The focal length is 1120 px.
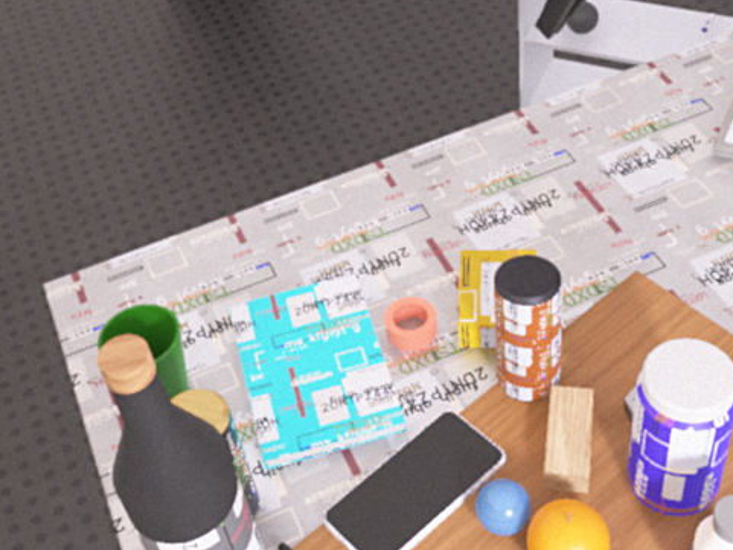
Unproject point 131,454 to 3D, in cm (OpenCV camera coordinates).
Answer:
(-14.4, 11.0, 69.4)

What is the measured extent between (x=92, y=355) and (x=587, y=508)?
0.481m

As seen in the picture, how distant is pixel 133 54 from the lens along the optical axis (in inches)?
108.15

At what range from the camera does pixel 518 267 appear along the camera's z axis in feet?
2.893

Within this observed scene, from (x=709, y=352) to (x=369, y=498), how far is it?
0.953 ft

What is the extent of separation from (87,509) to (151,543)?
3.991 ft

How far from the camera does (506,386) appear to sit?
3.124 ft

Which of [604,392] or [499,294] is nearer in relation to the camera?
[499,294]

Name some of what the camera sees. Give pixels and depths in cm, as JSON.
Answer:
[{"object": "book", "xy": [314, 372], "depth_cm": 99.1}, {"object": "ball", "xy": [503, 506], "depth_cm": 84.9}, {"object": "jar", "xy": [681, 425], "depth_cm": 78.2}, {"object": "block", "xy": [569, 439], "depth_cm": 90.0}]

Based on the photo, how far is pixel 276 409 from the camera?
969 millimetres

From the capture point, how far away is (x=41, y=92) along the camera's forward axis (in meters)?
2.683

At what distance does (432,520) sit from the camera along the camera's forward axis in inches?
34.81

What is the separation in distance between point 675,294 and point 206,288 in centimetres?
44.2

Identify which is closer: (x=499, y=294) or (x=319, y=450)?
(x=499, y=294)

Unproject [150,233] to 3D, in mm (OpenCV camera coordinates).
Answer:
(-446, -85, 2319)

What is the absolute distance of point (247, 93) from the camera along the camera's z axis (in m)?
2.594

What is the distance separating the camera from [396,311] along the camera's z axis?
40.29 inches
